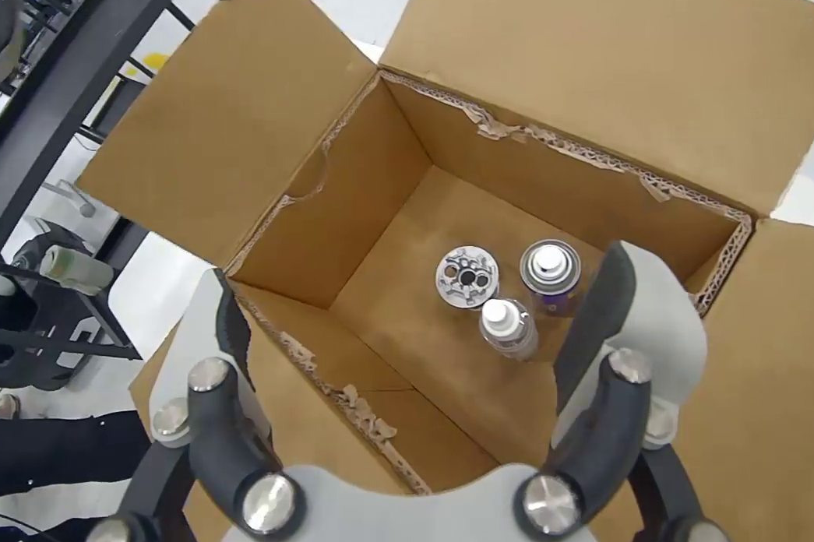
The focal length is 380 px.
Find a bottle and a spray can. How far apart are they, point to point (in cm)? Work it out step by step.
Bottle: pixel (505, 321), depth ~ 26.1 cm
Spray can: pixel (551, 264), depth ~ 27.0 cm
Gap in the image plane ~ 5.2 cm
Depth gap = 27.0 - 26.1 = 0.9 cm
Total distance = sqrt(gap in the image plane**2 + depth gap**2) = sqrt(5.2**2 + 0.9**2) = 5.3 cm
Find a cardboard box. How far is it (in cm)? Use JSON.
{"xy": [589, 98], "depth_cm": 24.1}
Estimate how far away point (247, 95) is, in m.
0.296
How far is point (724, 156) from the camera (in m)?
0.204
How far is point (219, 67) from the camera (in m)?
0.283
